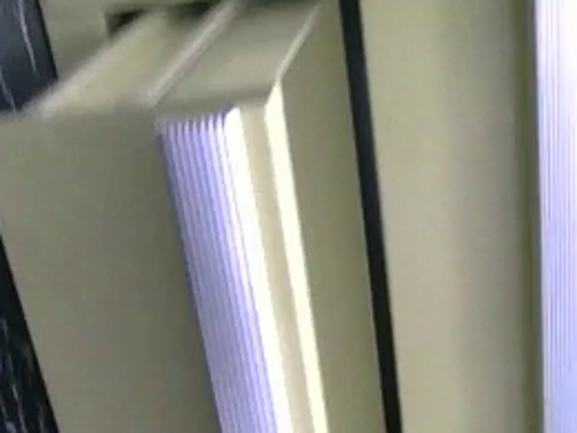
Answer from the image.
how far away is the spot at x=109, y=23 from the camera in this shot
Its depth is about 0.263 meters.
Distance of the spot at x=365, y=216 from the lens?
0.299 meters or so.
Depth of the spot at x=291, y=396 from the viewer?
Somewhere near 0.175 meters.
